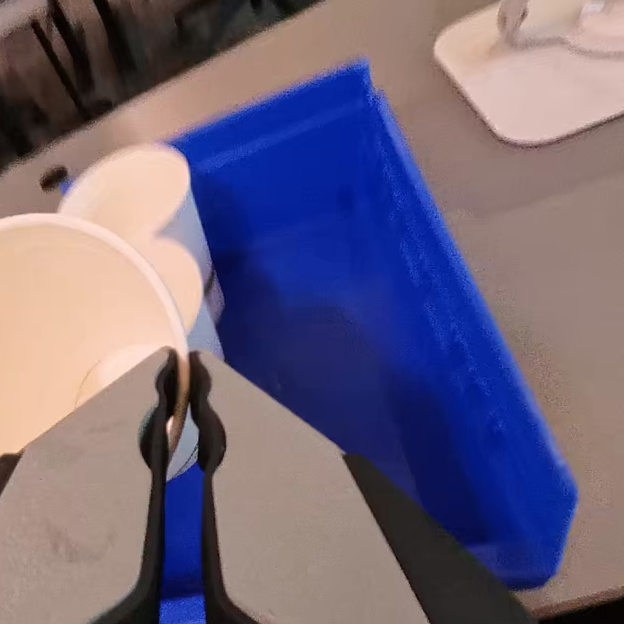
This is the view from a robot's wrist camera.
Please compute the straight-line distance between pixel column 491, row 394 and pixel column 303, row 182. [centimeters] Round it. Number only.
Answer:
22
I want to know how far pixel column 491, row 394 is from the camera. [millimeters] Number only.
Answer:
249
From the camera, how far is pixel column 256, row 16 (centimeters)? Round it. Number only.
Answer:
224
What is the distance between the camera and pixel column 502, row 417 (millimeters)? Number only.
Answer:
241
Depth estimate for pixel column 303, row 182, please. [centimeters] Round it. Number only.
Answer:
42
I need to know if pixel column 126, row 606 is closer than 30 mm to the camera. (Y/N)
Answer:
N.
